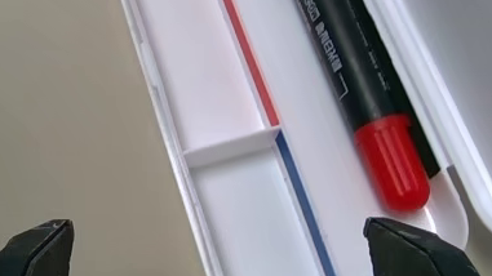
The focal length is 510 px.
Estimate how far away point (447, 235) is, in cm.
17.4
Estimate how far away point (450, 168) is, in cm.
17.6
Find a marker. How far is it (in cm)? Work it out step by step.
Position in the image: (350, 61)
Opposite edges: (327, 74), (377, 52)
Size in the image = √((377 - 327)² + (74 - 52)²) = 55 px
Physical size ≈ 1.9 cm
Depth = focal length · physical size / size in the image = 510 · 1.9 / 55 = 17.6 cm
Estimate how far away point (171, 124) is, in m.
0.19
